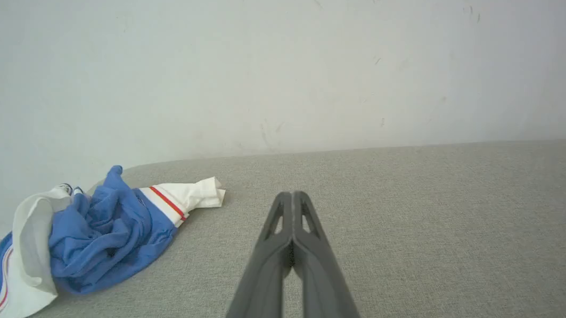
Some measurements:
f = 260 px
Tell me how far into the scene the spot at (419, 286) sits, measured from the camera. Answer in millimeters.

approx. 225 millimeters

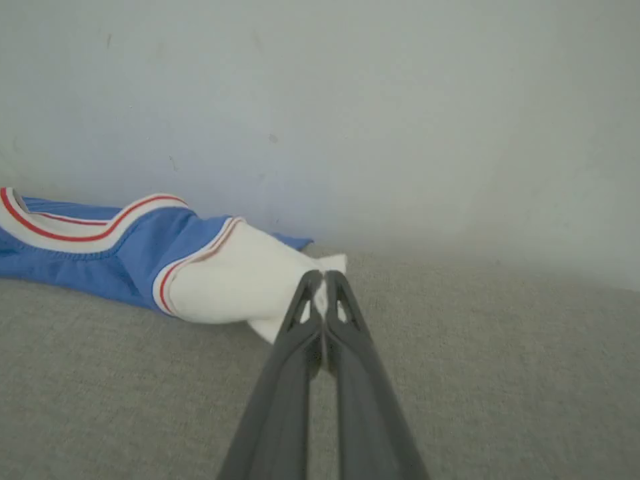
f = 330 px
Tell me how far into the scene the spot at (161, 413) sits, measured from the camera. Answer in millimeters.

approx. 184 millimeters

